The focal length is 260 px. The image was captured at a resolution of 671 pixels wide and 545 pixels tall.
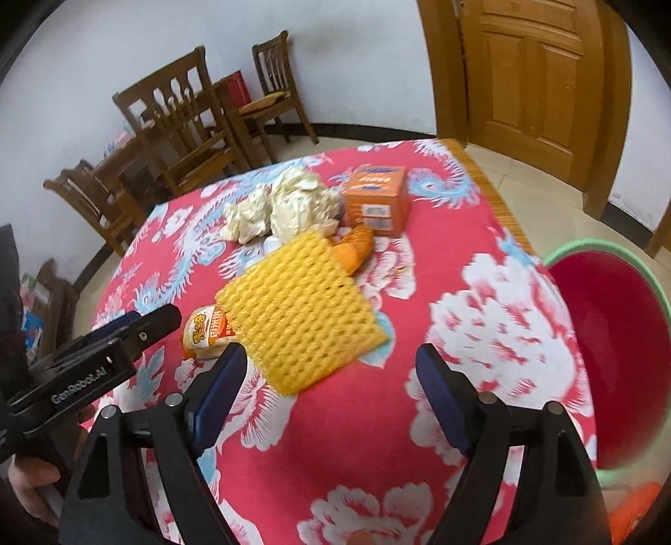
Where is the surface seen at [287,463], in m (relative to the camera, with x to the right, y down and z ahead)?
(-0.028, 0.112, 0.125)

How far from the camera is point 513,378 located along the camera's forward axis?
0.121 meters

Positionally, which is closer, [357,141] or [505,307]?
[505,307]

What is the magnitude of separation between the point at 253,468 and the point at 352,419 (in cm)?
7.3

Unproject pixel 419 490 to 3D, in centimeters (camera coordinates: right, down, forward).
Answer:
(4.7, 11.6, 9.9)

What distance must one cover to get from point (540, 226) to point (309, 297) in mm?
1135

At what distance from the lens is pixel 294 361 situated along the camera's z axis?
143 millimetres

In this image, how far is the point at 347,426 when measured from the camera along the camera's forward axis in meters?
0.133

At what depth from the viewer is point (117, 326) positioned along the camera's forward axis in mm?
156

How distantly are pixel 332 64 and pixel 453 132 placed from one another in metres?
0.847

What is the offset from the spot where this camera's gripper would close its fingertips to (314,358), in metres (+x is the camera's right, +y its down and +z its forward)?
(-0.012, 0.010, 0.016)

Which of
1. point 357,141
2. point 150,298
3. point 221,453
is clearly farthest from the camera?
point 357,141

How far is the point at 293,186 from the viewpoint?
191 mm

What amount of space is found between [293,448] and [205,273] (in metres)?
0.199

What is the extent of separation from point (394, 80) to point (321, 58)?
20.76 inches

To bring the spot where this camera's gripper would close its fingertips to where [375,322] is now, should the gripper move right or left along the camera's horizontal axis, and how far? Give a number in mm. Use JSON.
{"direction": "right", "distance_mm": 24}

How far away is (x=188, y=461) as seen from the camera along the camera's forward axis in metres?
0.045

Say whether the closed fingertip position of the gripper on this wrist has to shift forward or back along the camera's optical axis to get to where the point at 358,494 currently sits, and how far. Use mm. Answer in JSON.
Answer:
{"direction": "back", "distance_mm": 24}

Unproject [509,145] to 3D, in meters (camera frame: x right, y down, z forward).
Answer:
(1.003, -0.752, 1.067)

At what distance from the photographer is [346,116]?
1.493 meters

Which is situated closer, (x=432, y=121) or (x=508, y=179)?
(x=508, y=179)

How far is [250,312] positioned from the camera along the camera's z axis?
0.140 m

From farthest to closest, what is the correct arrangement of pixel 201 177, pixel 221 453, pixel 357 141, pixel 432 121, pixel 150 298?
pixel 357 141 > pixel 432 121 > pixel 201 177 > pixel 150 298 > pixel 221 453

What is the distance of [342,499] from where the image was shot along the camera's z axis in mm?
105

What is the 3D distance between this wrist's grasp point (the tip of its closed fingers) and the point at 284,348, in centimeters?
3.3

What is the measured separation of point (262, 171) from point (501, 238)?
34.4 centimetres
